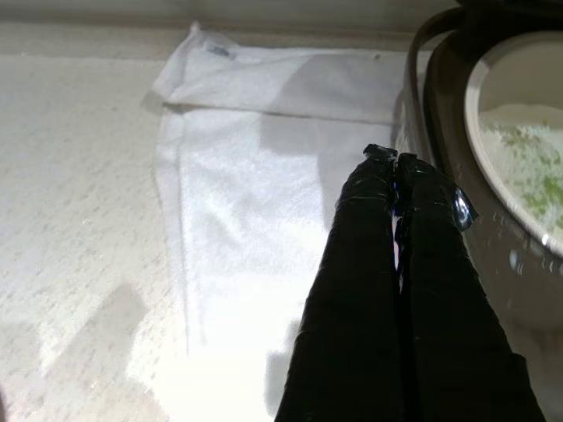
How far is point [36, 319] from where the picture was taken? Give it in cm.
42.1 centimeters
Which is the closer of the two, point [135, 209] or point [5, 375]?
Point [5, 375]
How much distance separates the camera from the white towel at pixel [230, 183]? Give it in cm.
49.2 centimeters
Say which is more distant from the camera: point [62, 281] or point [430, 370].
Point [62, 281]
